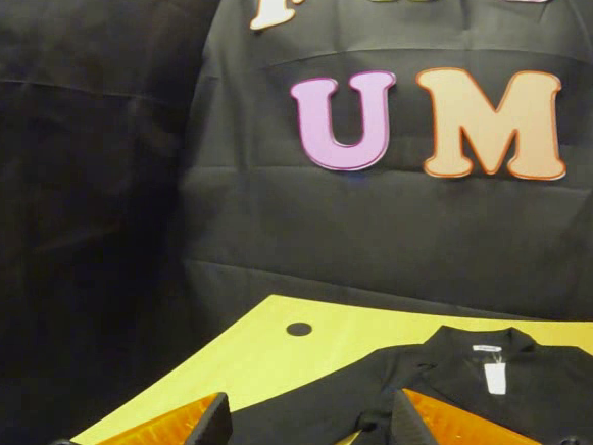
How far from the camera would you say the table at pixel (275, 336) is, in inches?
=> Approximately 21.9 inches
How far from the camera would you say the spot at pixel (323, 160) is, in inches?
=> Approximately 33.2 inches
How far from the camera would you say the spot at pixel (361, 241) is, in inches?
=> Approximately 31.6 inches
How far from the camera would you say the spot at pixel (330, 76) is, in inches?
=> Approximately 31.3 inches
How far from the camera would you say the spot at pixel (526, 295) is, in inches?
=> Approximately 23.4 inches
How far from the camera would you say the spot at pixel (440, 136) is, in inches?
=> Approximately 25.9 inches
